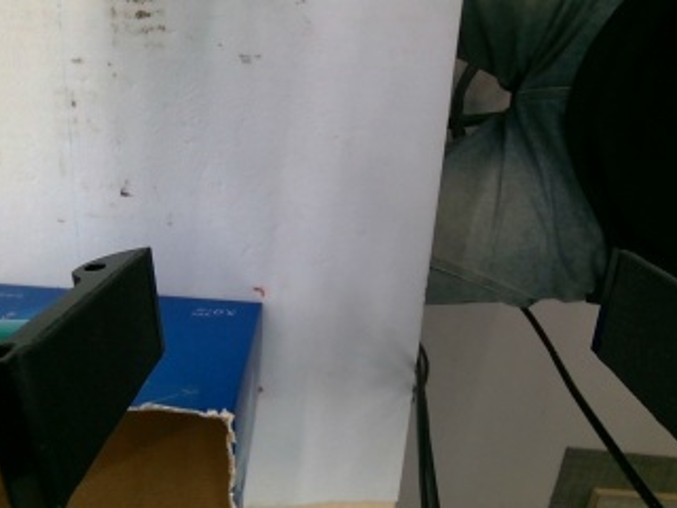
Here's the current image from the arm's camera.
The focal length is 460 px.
The box located at (195, 350) is at a depth of 30.7cm.
The camera sees the spot at pixel (656, 483) at a depth of 130.3cm.
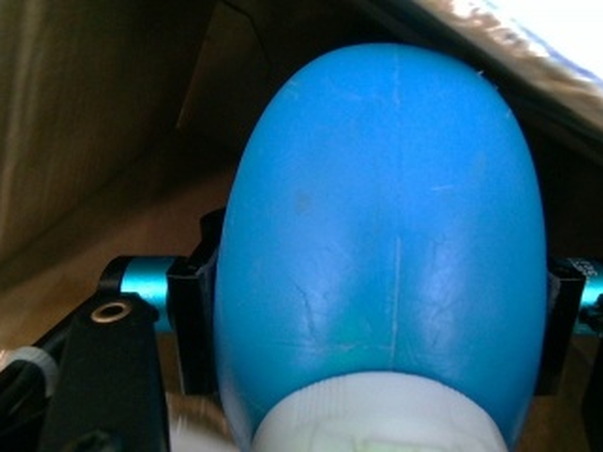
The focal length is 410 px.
The white cap located at (374, 415) is at a depth of 5.7cm.
The camera sees the spot at pixel (334, 179) at a depth of 7.3cm.
